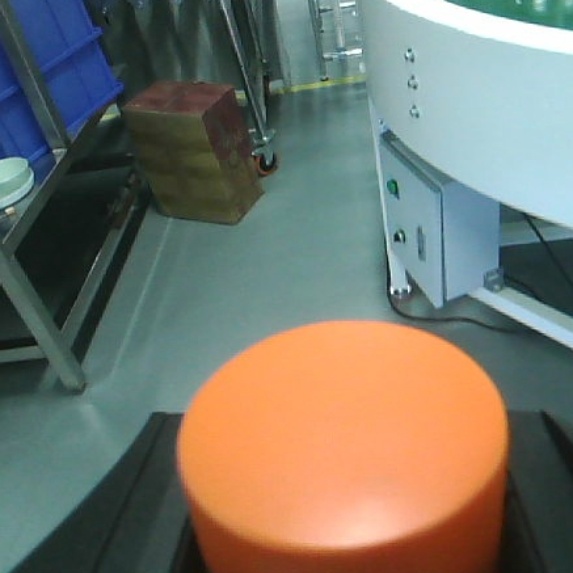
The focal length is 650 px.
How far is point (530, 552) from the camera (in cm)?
8.0
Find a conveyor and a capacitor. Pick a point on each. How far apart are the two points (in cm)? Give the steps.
Conveyor: pixel (565, 109), depth ≈ 74.5 cm
Capacitor: pixel (344, 450), depth ≈ 8.0 cm
Gap in the image plane ≈ 32.8 cm
Depth gap = 74.5 - 8.0 = 66.5 cm
Straight-line distance = √(gap in the image plane² + depth gap²) = √(32.8² + 66.5²) = 74.1 cm
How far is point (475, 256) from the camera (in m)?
1.329
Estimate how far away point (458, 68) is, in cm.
84.9
